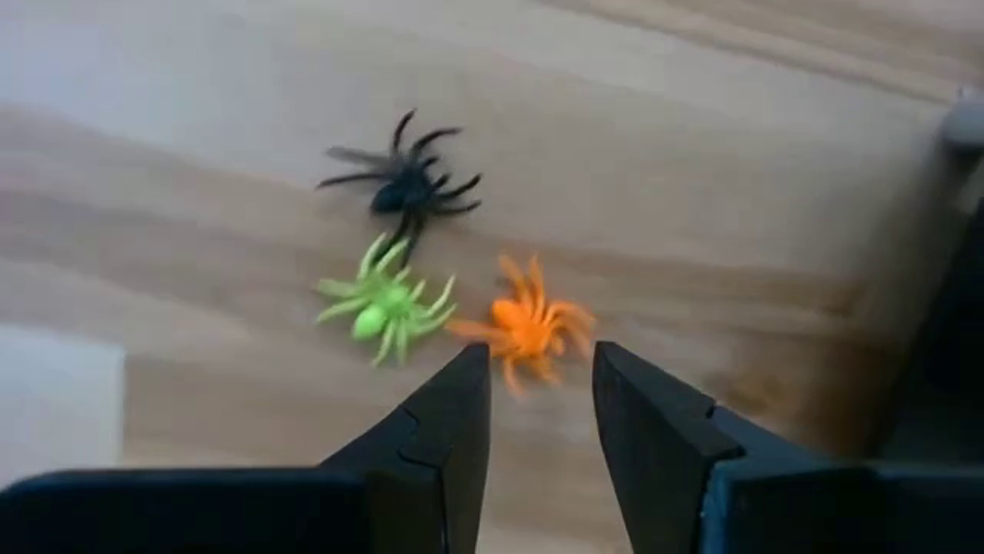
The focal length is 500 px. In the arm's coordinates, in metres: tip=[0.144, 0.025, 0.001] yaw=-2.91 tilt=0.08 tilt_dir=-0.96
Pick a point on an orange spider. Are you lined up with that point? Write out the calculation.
Orange spider: at (531, 320)
Going straight down, the gripper lands at: (546, 335)
Gap right in the picture ~ -0.003 m
Gap up in the picture ~ 0.003 m
Picture right, in the arm's axes = (cos(yaw), sin(yaw)) = (cos(-2.91), sin(-2.91)) = (-0.973, -0.230)
Picture up, in the arm's axes = (-sin(yaw), cos(yaw)) = (0.230, -0.973)
Move = gap right * picture right + gap up * picture up = -0.003 * (-0.973, -0.230) + 0.003 * (0.230, -0.973) = (0.004, -0.002) m
Goal = tip + move = (0.144, 0.025) + (0.004, -0.002) = (0.148, 0.023) m
Length of the move = sqrt(0.004**2 + (-0.002)**2) = 0.004 m
Lined up (within 0.02 m)? 0.004 < 0.02, so yes
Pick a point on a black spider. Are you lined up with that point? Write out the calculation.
Black spider: at (408, 194)
Going straight down, the gripper lands at: (546, 335)
Gap right in the picture ~ -0.033 m
Gap up in the picture ~ 0.034 m
Picture right, in the arm's axes = (cos(yaw), sin(yaw)) = (cos(-2.91), sin(-2.91)) = (-0.973, -0.230)
Picture up, in the arm's axes = (-sin(yaw), cos(yaw)) = (0.230, -0.973)
Move = gap right * picture right + gap up * picture up = -0.033 * (-0.973, -0.230) + 0.034 * (0.230, -0.973) = (0.040, -0.025) m
Goal = tip + move = (0.144, 0.025) + (0.040, -0.025) = (0.184, 0.000) m
Length of the move = sqrt(0.040**2 + (-0.025)**2) = 0.047 m
Lined up (within 0.02 m)? 0.047 >= 0.02, so no
